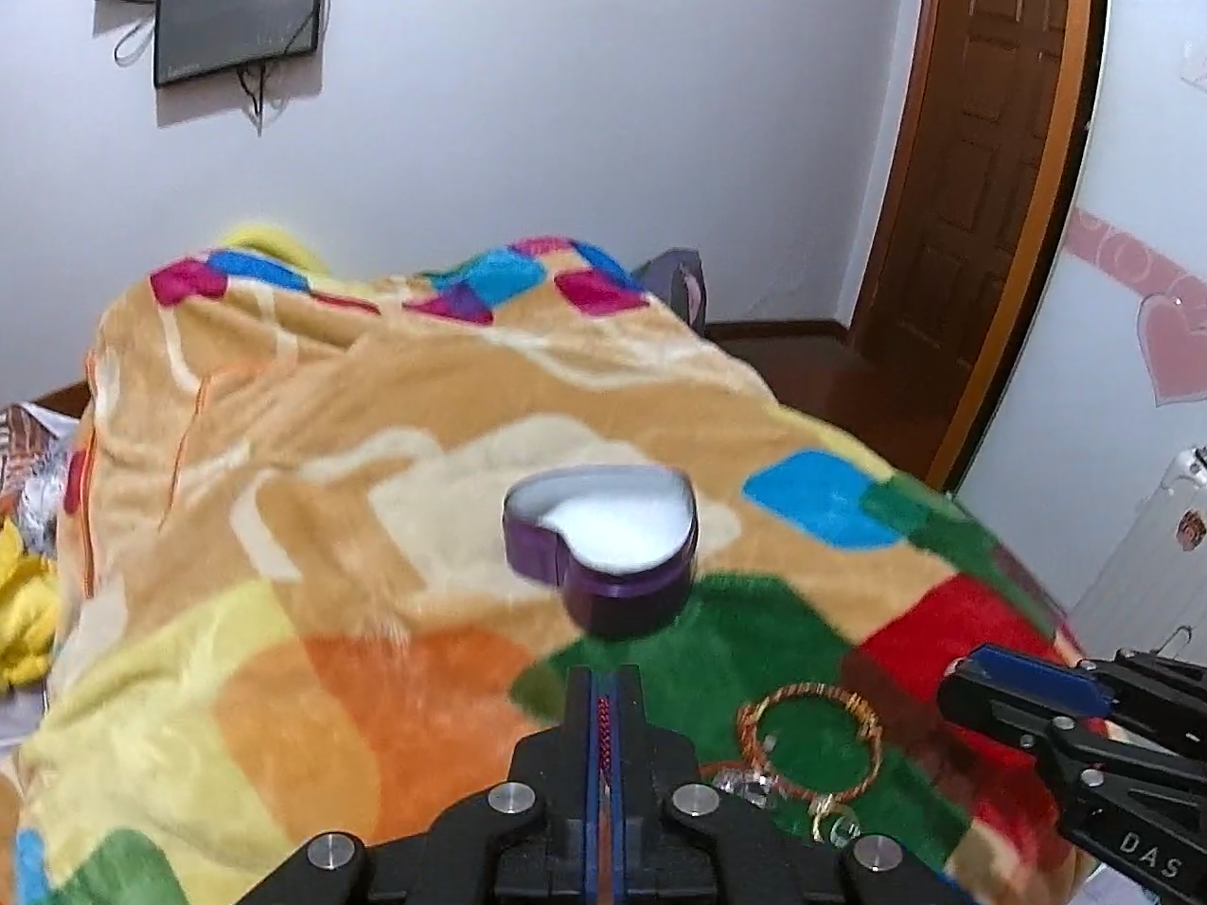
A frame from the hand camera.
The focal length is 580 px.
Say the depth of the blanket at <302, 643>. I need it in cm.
The blanket at <302, 643> sits about 20.6 centimetres away.

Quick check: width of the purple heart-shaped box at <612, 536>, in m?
Looks like 0.093 metres.

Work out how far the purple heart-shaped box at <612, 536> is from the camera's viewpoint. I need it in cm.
27.6 centimetres, roughly.

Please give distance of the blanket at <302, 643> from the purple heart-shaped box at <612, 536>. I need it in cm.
My estimate is 14.8 centimetres.

